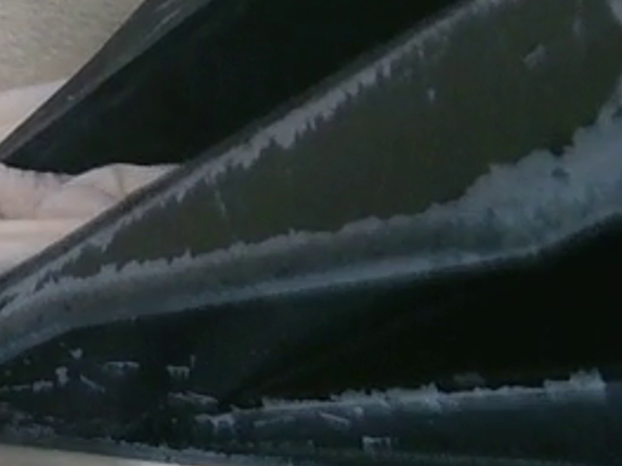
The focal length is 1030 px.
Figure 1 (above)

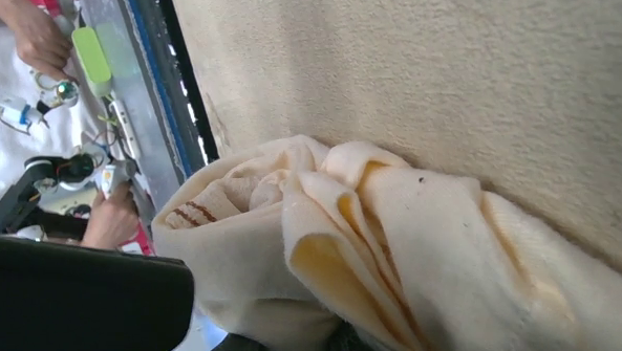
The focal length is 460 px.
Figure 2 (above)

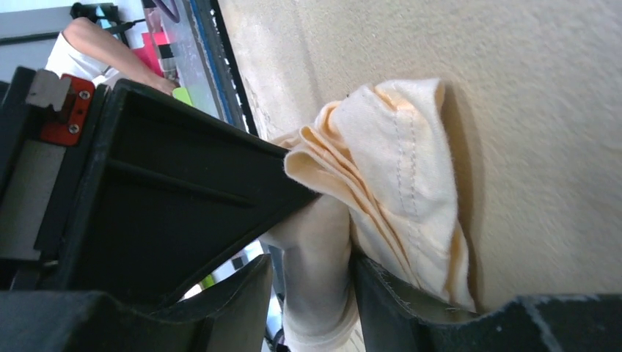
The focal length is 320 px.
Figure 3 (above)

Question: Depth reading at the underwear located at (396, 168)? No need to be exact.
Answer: 9 centimeters.

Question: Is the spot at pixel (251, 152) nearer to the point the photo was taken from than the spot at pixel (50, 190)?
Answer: Nope.

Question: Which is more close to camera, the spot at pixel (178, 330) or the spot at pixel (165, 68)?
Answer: The spot at pixel (178, 330).

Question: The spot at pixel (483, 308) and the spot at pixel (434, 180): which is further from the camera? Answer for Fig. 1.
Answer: The spot at pixel (483, 308).

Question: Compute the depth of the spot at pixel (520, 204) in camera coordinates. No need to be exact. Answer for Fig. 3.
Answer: 7 centimeters.

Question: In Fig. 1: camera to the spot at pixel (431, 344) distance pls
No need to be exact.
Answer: 10 centimeters.

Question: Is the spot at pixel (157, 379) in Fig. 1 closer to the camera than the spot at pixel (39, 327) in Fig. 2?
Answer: Nope.

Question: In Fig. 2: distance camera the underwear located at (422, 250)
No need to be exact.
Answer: 8 centimeters.

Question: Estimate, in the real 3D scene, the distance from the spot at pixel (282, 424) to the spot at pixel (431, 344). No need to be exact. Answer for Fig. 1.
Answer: 2 centimeters.

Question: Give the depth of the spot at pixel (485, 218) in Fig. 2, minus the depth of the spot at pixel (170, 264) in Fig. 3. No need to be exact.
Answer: -3 centimeters.

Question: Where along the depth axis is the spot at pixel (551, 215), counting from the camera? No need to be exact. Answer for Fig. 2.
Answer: 6 centimeters.

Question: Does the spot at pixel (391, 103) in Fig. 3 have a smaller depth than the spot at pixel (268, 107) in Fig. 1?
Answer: Yep.

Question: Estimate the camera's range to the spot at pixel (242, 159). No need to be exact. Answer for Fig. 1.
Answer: 9 centimeters.

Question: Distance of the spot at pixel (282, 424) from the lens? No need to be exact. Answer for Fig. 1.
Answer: 11 centimeters.

